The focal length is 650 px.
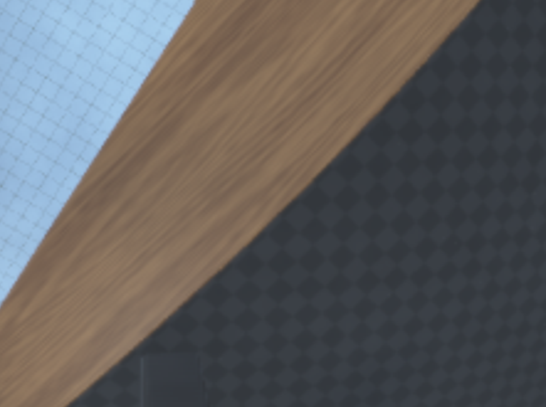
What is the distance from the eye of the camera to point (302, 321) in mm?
1432

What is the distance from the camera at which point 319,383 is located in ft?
4.955

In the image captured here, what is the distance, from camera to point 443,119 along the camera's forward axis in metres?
1.338

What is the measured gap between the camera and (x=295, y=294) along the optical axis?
1.401m

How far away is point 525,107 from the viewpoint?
1381 mm
